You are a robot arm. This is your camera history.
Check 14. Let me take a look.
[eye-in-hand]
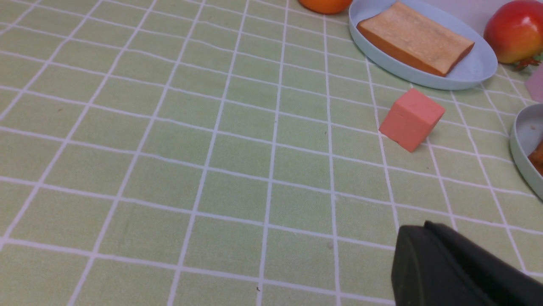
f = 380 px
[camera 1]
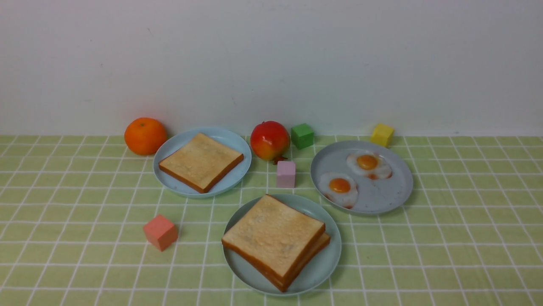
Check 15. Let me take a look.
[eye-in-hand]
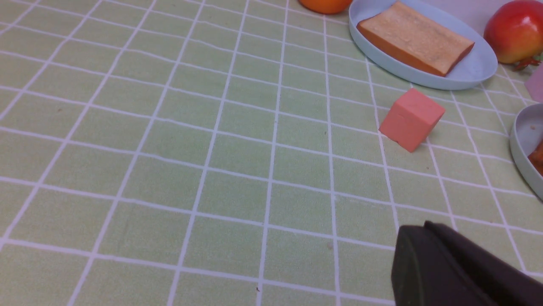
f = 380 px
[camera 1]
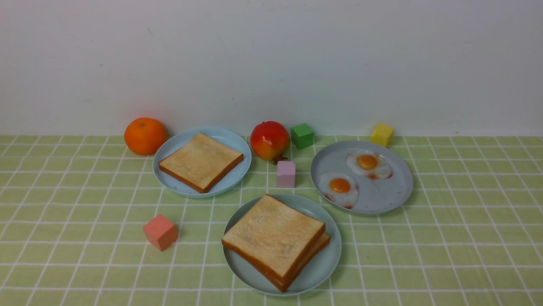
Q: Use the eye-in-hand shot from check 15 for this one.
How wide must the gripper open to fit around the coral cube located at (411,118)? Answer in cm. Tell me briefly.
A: Maybe 4 centimetres.
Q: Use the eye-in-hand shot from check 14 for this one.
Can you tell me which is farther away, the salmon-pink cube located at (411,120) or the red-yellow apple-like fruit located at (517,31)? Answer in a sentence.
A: The red-yellow apple-like fruit sits farther back.
